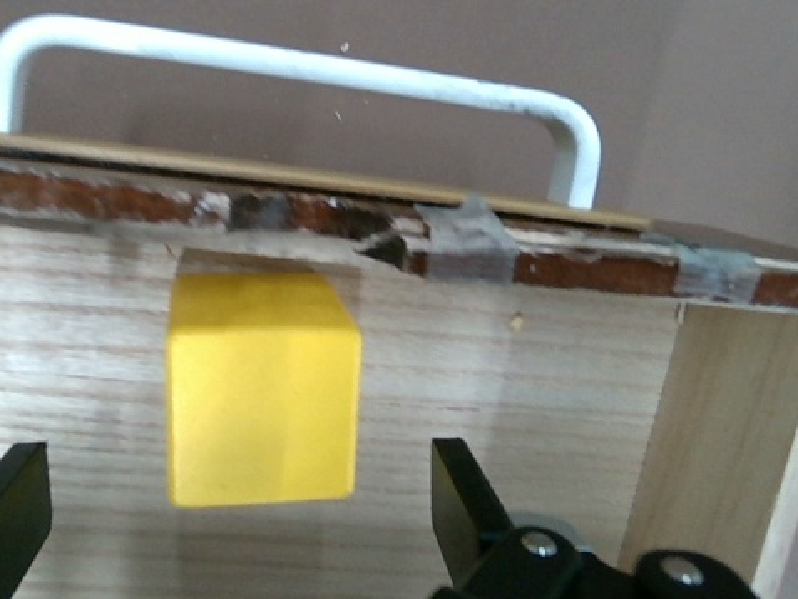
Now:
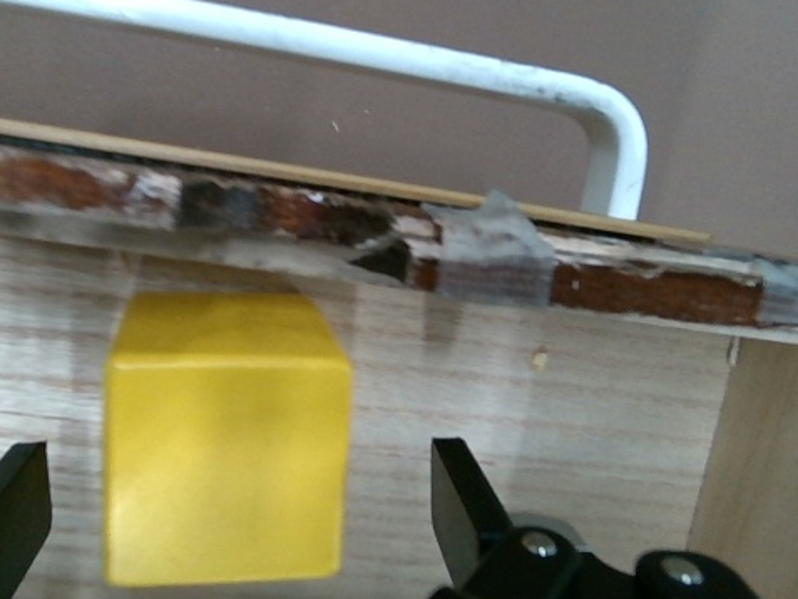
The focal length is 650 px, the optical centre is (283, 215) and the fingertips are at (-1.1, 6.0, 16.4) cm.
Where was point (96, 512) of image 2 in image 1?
[149, 457]
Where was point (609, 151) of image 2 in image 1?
[570, 152]
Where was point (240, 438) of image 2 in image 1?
[273, 394]
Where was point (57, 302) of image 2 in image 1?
[112, 284]
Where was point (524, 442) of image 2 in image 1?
[503, 391]
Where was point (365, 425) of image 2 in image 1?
[370, 380]
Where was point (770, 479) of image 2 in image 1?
[705, 416]
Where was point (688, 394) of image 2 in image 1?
[642, 348]
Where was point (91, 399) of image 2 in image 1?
[141, 363]
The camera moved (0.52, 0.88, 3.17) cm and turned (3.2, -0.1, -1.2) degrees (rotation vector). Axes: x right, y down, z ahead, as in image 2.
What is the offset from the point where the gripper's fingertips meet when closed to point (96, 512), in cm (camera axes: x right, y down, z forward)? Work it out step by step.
In image 1: (149, 457)
Lens distortion: small
Without the rotation = (149, 457) rotated by (-3.2, 0.1, 1.2) degrees = (142, 496)
Disparity in x = 142 - 96 = 46 px
Pixels from centre = 142 - 283 = -141 px
Depth = (focal length × move right - pixels from centre × move ahead) / disparity = (650 × 0.52 - (-141) × 3.17) / 46 = (338 - (-446.97)) / 46 = 784.97 / 46 = 17.1 cm
Right of the camera = (x - centre x) × depth / focal length = (96 - 283) × 17.1 / 650 = -4.9 cm
Down from the camera = (y - centre y) × depth / focal length = (512 - 215) × 17.1 / 650 = 7.8 cm
From the fingertips = (right, down, depth) - fingertips = (-4.9, 7.8, 17.1) - (-1.1, 6.0, 16.4) = (-3.8, 1.8, 0.7) cm
If I closed now, would that point be between the fingertips? no
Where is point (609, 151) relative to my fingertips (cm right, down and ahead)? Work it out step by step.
In image 1: (570, 152)
Lens distortion: small
Without the rotation = (570, 152) rotated by (-3.2, 0.1, 1.2) degrees = (571, 194)
Disparity in y = 194 - 151 = 43 px
Pixels from centre = 194 - 215 = -21 px
Depth = (focal length × move down - pixels from centre × move ahead) / disparity = (650 × 0.88 - (-21) × 3.17) / 43 = (572 - (-66.57)) / 43 = 638.57 / 43 = 14.9 cm
Right of the camera = (x - centre x) × depth / focal length = (609 - 283) × 14.9 / 650 = 7.5 cm
Down from the camera = (y - centre y) × depth / focal length = (151 - 215) × 14.9 / 650 = -1.5 cm
From the fingertips = (right, down, depth) - fingertips = (7.5, -1.5, 14.9) - (-1.1, 6.0, 16.4) = (8.6, -7.5, -1.5) cm
If I closed now, would that point be between the fingertips? no
